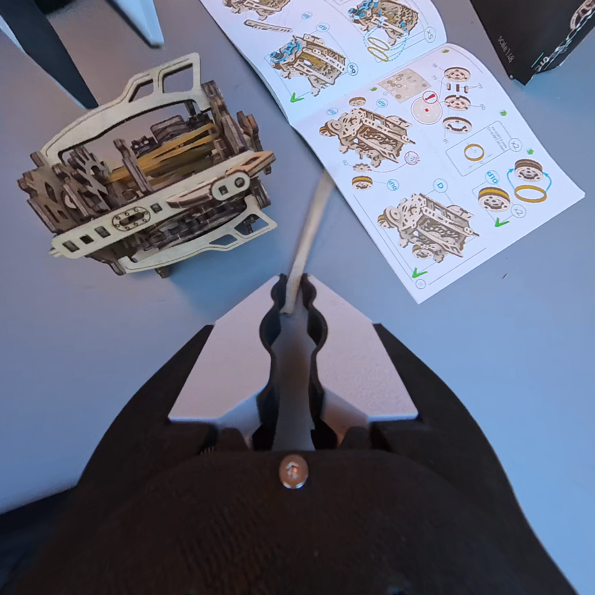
the depth at the surface at <288, 381>?
0.145 metres

the depth at the surface at <157, 539>?
0.042 metres

the depth at the surface at <154, 99>?
0.104 metres

the depth at the surface at <526, 141>?
0.175 metres

the depth at the surface at <356, 410>?
0.065 metres

